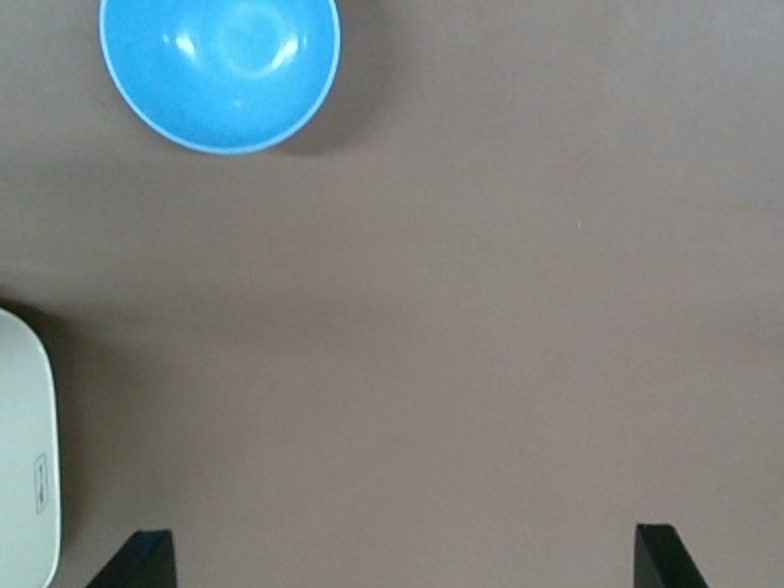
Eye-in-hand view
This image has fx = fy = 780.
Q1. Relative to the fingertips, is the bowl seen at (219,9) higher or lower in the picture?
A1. In the picture, the bowl seen at (219,9) appears higher than the fingertips.

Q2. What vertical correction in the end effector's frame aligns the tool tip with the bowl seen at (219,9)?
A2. Move the gripper 181 mm up.

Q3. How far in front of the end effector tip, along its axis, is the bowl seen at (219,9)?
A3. It's 324 mm.

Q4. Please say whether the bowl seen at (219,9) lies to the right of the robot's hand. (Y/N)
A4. N

